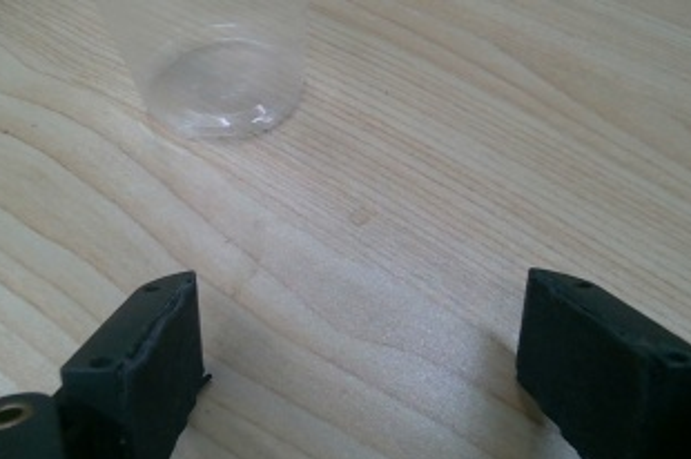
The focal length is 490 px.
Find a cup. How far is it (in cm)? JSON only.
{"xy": [212, 50], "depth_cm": 12.1}
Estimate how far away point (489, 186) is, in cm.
13.3
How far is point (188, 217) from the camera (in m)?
0.127
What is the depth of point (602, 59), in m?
0.160
